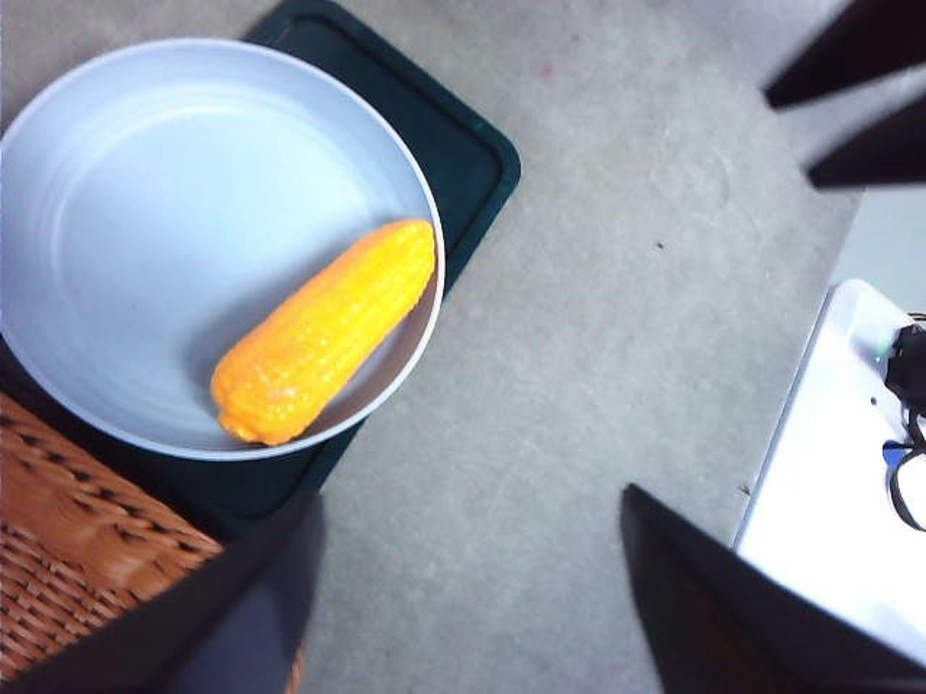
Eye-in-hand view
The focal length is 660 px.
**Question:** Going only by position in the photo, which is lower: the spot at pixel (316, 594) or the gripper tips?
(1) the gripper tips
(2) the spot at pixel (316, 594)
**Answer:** (2)

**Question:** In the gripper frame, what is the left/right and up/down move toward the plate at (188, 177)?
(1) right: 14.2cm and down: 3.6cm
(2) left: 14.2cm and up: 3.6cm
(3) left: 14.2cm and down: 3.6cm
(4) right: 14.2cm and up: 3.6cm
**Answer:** (2)

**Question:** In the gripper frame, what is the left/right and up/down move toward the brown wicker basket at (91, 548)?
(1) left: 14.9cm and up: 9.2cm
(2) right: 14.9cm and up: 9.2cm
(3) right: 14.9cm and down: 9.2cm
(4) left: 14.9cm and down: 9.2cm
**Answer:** (4)

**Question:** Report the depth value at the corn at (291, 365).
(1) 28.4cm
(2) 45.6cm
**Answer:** (1)

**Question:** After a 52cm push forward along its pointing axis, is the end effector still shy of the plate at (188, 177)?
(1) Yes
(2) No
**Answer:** (2)

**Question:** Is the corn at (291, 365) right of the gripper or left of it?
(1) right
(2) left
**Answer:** (2)

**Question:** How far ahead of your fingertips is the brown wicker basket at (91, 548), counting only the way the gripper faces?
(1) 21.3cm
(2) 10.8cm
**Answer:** (2)

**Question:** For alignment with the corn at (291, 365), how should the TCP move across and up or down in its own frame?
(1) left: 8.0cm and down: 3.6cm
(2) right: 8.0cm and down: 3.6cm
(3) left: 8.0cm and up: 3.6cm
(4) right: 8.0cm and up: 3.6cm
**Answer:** (1)

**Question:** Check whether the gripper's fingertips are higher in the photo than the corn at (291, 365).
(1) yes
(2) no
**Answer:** (2)

